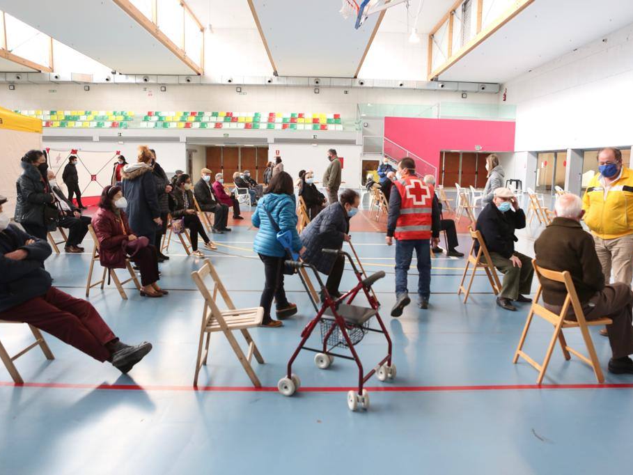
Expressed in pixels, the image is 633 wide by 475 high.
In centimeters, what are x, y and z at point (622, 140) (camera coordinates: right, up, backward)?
(1112, 353, -1531)

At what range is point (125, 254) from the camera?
199 inches

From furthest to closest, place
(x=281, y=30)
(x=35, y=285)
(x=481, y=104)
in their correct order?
(x=481, y=104) → (x=281, y=30) → (x=35, y=285)

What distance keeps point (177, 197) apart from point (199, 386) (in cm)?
511

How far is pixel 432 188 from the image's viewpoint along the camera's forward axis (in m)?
4.85

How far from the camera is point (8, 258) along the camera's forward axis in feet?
9.62

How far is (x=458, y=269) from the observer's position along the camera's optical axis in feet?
21.8

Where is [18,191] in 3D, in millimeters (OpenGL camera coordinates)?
(-3969, 608, -5869)

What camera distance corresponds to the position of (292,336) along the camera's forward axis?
157 inches

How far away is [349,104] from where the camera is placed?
2537cm

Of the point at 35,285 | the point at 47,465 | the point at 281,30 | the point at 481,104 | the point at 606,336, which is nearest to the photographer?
the point at 47,465

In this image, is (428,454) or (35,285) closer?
(428,454)

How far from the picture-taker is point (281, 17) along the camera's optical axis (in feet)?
51.2

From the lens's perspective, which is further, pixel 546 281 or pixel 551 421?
pixel 546 281

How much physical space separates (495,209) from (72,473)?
15.0ft

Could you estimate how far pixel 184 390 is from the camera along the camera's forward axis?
9.98 ft

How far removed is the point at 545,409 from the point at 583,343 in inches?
58.4

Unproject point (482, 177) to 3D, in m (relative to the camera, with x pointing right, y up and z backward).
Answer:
(10.40, 3.76, -26.60)

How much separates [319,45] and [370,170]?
7.82m

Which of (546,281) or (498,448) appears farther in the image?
(546,281)

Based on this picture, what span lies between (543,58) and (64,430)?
23.4m

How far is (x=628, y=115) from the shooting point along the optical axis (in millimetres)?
15022

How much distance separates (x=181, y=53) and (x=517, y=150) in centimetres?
1834
